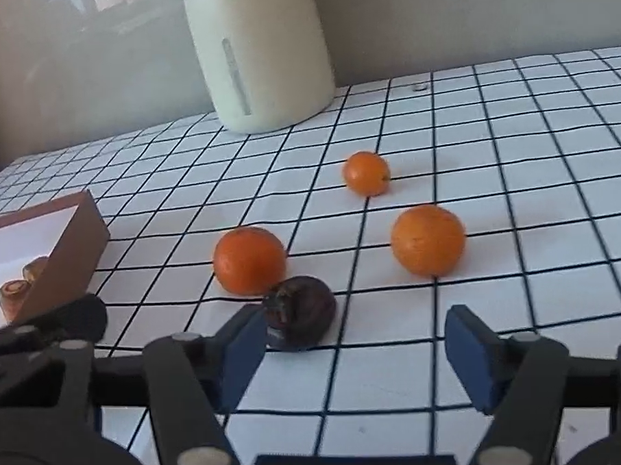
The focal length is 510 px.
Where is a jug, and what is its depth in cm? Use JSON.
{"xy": [252, 15], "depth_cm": 45.1}
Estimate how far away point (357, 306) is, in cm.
26.3
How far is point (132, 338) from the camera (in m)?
0.276
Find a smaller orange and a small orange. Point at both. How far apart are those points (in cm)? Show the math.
Smaller orange: pixel (367, 172), depth ≈ 34.6 cm
Small orange: pixel (428, 235), depth ≈ 25.6 cm
Offset across the image ≈ 4.6 cm
Depth offset = 34.6 - 25.6 = 9.0 cm
Distance = sqrt(offset across the image^2 + depth offset^2) = sqrt(4.6^2 + 9.0^2) = 10.1 cm
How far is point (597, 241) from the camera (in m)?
0.259
